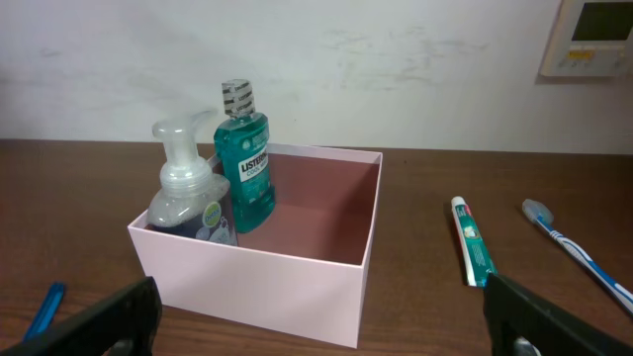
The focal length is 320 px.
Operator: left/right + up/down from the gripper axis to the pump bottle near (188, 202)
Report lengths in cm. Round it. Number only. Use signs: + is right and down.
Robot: -10, 6
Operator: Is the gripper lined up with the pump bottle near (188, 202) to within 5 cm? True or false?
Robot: False.
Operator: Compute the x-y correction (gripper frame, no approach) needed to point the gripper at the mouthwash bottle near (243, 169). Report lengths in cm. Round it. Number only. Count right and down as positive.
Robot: -8, 7
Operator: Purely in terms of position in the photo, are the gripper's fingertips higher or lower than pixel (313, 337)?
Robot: Higher.
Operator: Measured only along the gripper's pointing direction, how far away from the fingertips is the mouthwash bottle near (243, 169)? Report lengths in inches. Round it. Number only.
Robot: 10
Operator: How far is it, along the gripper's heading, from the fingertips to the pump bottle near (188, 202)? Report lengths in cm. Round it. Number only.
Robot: 16
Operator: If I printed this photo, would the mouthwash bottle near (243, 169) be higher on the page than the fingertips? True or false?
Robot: True.
